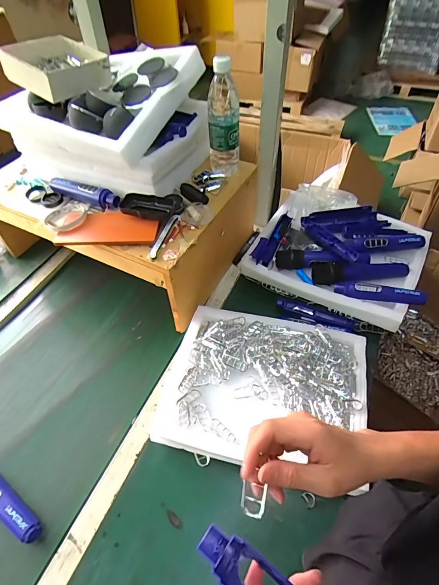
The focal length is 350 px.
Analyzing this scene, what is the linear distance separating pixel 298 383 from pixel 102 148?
54.8cm

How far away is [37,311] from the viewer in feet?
2.693

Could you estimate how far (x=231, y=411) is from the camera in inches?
24.28

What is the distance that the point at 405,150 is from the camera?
220.5 cm

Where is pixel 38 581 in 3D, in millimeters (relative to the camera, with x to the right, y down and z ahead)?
(-260, 416, 500)

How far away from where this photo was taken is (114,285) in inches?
33.02

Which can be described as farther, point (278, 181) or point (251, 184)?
point (278, 181)

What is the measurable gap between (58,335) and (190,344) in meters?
0.311

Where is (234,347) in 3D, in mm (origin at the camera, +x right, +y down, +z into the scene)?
(29, 108, 682)

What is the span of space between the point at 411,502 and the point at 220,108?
720 millimetres

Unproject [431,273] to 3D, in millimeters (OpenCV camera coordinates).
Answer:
(673, -59, 1098)

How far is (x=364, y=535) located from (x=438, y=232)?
4.069ft

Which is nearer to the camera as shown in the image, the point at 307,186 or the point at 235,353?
the point at 235,353

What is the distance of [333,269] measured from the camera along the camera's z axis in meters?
0.733

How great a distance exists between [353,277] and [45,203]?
2.216 ft

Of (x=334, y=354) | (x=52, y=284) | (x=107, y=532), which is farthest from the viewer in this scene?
(x=52, y=284)

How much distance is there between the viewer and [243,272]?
32.69 inches

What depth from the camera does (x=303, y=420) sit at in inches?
12.70

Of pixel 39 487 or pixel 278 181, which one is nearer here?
pixel 39 487

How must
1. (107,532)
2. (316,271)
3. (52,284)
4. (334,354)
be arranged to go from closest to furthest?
(107,532) → (334,354) → (316,271) → (52,284)

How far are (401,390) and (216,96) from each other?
1007 mm

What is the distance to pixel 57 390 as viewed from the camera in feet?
2.291

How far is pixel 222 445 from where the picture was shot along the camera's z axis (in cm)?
57.2
